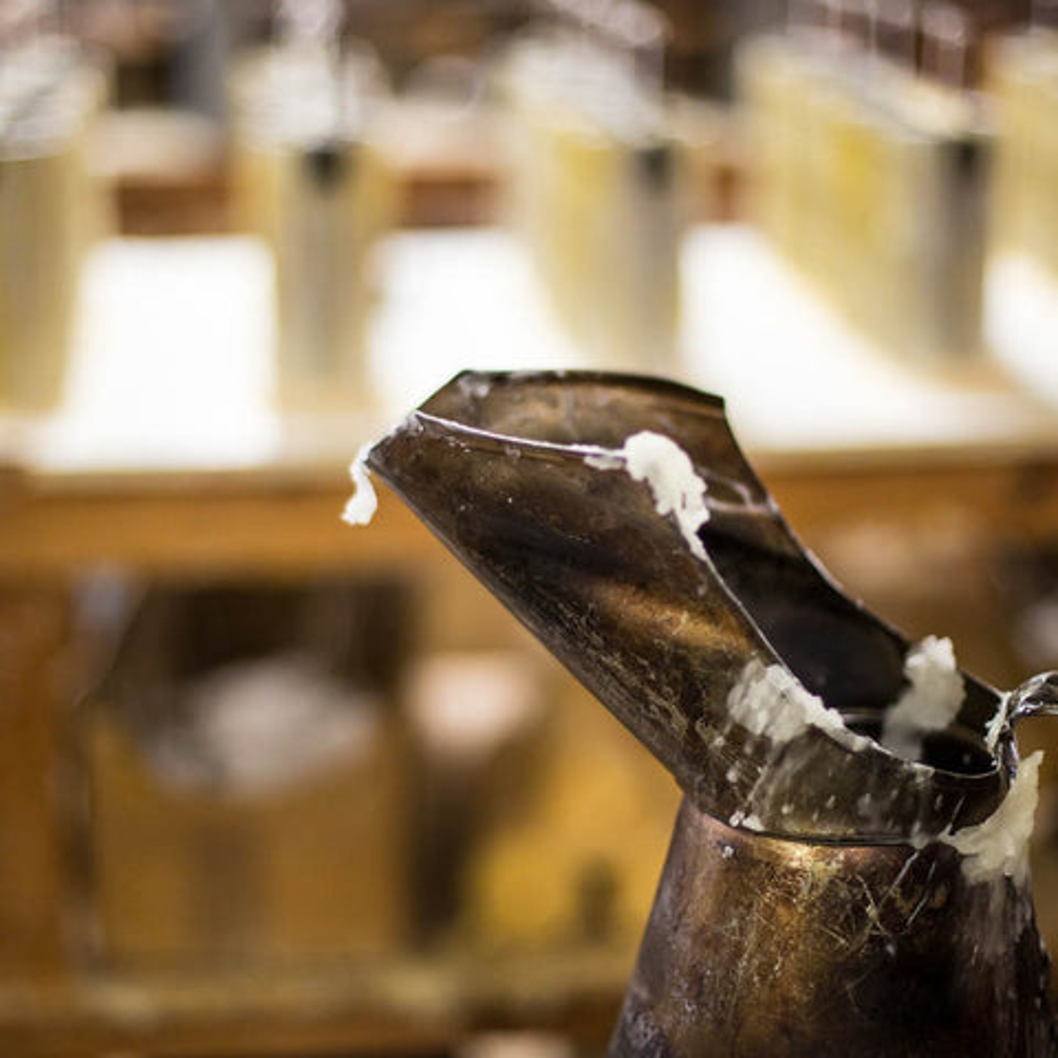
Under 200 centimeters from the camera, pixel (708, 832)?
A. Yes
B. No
A
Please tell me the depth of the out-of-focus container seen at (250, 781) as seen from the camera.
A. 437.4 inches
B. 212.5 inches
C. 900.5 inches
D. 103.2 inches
D
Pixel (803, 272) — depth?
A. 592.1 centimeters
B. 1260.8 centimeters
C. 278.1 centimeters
C
